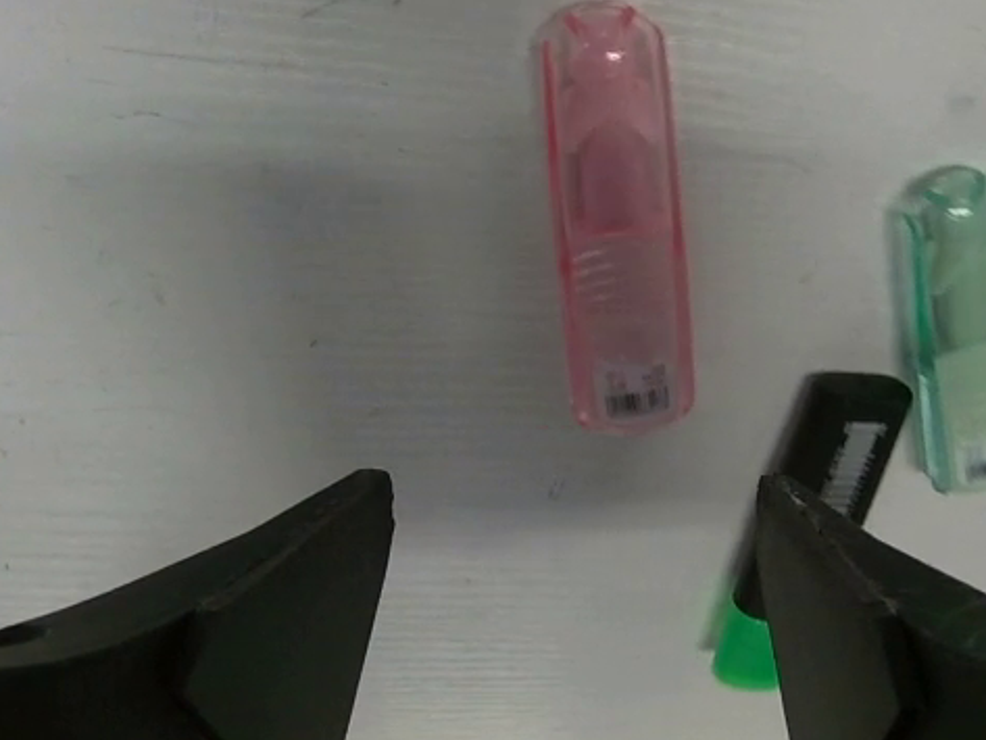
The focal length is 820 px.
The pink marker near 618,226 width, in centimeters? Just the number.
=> 2.3
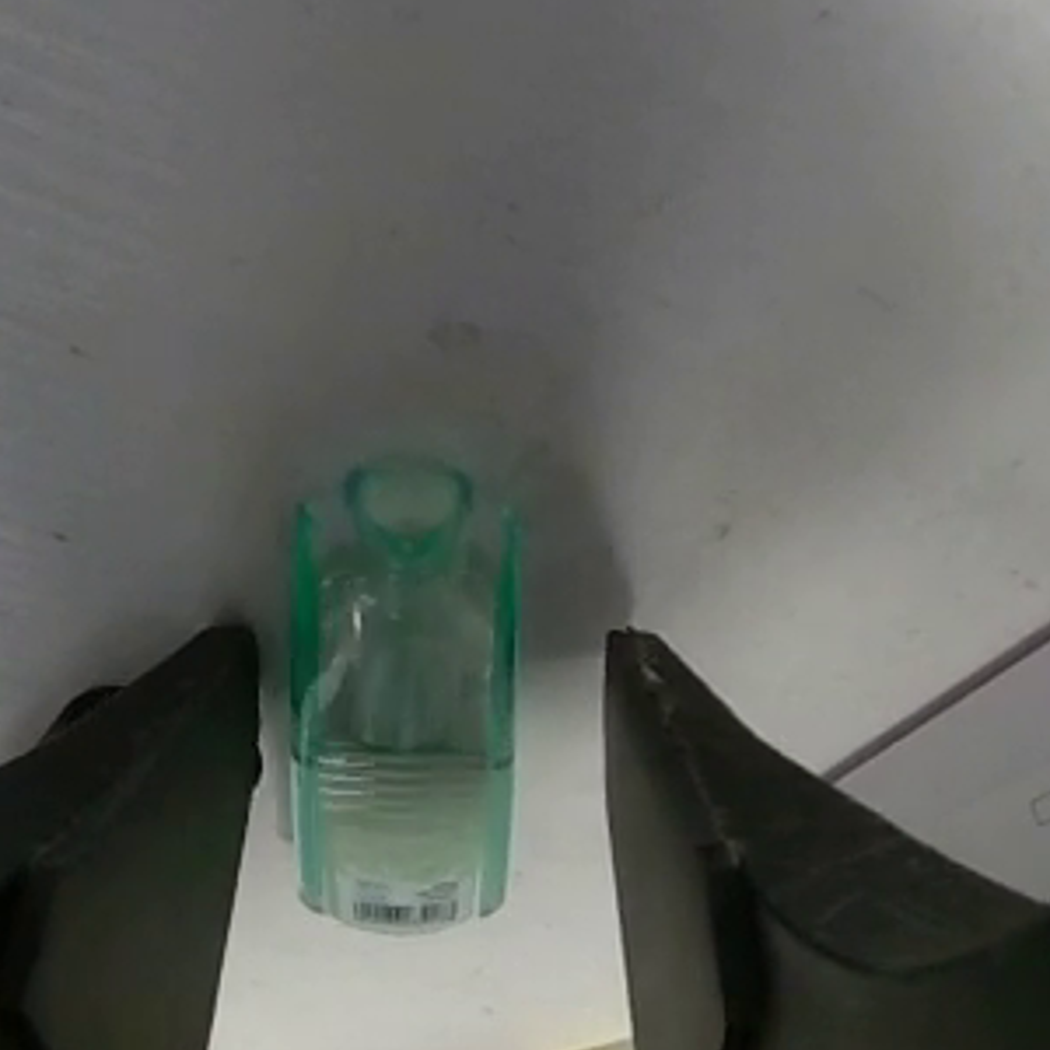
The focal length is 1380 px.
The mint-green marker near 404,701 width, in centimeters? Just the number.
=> 2.3
